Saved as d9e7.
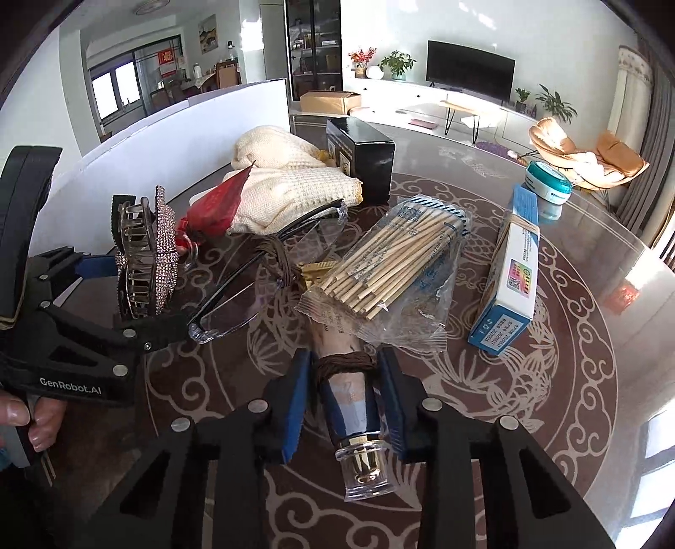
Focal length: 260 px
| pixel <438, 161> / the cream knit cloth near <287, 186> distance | 21.5 cm |
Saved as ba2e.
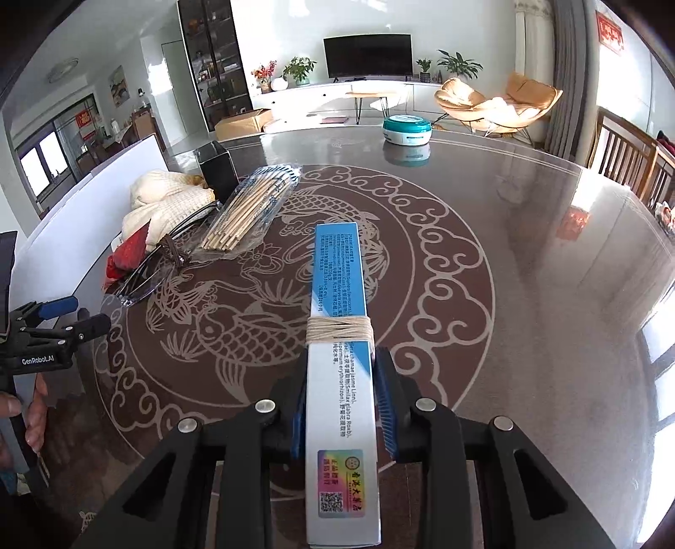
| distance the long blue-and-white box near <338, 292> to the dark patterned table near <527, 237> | 17.5 cm |
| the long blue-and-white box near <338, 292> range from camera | 10.2 cm |
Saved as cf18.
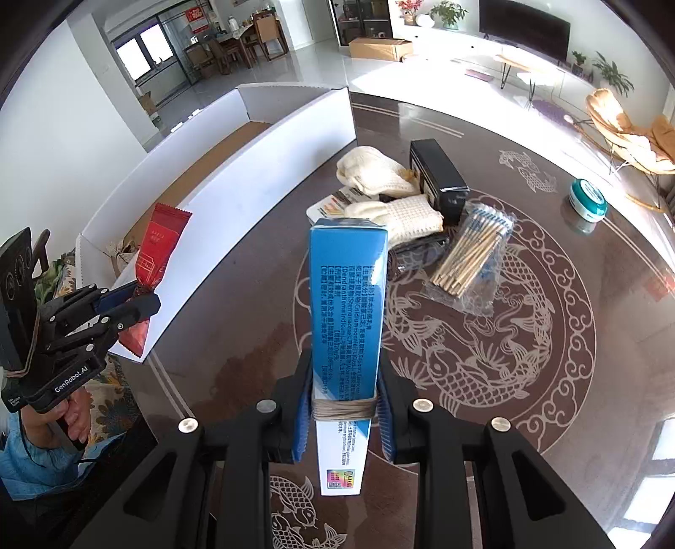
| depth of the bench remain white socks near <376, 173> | 24.9 cm |
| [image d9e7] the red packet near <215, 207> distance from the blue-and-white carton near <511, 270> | 15.2 cm |
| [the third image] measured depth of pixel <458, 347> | 21.7 cm |
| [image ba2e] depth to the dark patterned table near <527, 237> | 17.1 cm |
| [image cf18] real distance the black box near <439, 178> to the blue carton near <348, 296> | 21.6 cm |
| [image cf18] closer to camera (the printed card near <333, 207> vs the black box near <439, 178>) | the black box |
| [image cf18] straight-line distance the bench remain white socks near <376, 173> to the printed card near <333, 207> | 6.6 cm |
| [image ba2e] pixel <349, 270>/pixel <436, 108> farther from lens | pixel <436, 108> |
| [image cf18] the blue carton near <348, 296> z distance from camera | 8.3 cm |
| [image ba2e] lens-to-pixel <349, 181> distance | 24.5 cm |
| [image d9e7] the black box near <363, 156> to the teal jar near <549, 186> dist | 23.9 cm |
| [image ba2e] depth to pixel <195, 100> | 285.1 cm |
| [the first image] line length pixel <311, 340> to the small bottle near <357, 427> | 4.7 cm |
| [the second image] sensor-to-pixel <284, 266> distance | 17.5 cm |
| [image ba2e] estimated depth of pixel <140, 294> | 17.7 cm |
